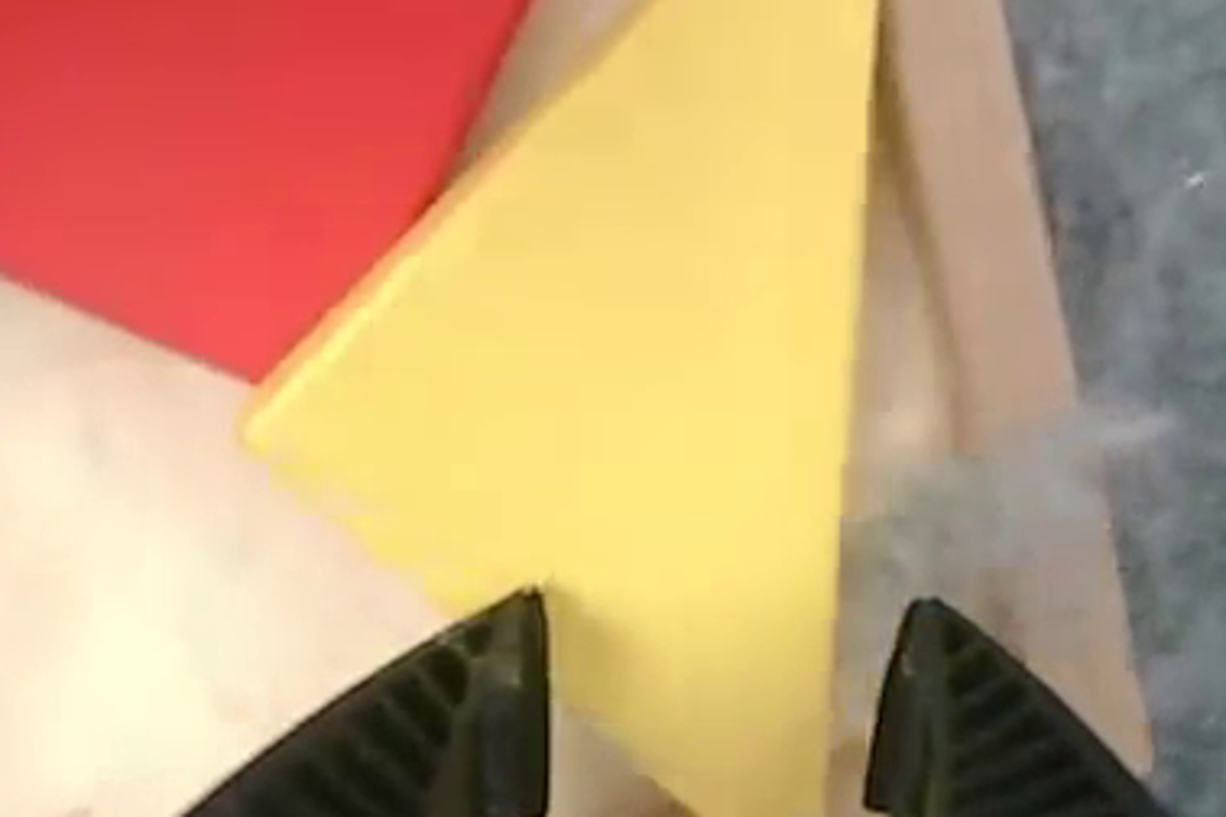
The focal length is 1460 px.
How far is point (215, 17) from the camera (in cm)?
11.0
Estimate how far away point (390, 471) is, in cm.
11.5
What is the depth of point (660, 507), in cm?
12.0
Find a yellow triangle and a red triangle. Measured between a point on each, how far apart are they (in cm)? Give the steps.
Yellow triangle: at (578, 393), depth ~ 11.6 cm
Red triangle: at (154, 47), depth ~ 11.0 cm
Difference in the image plane ~ 4.1 cm
Depth difference = 11.6 - 11.0 = 0.6 cm
Total distance = sqrt(difference in the image plane**2 + depth difference**2) = sqrt(4.1**2 + 0.6**2) = 4.1 cm
